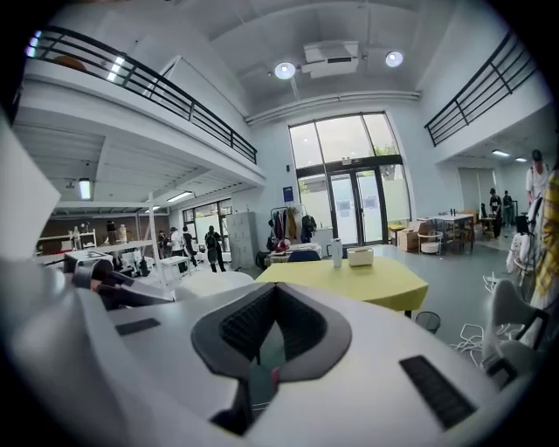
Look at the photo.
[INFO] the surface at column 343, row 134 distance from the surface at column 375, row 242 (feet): 12
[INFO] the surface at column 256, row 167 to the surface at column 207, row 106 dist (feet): 7
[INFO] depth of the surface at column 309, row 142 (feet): 13
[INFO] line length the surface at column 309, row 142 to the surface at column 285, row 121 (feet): 4
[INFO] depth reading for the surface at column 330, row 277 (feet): 3
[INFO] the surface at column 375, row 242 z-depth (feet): 12
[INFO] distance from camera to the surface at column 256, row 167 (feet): 12
